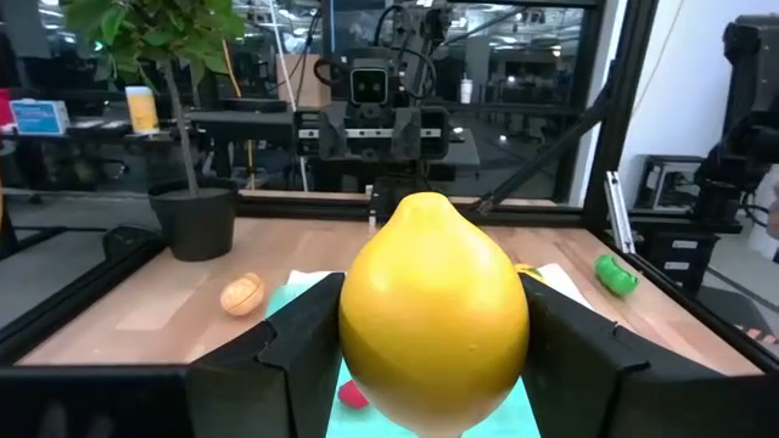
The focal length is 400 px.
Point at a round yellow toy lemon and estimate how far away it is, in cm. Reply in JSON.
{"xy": [433, 314], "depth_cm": 6.7}
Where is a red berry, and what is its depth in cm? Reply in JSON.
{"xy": [347, 399], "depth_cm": 31.2}
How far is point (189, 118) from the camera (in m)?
1.06
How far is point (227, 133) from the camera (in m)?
1.06
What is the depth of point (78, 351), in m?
0.37
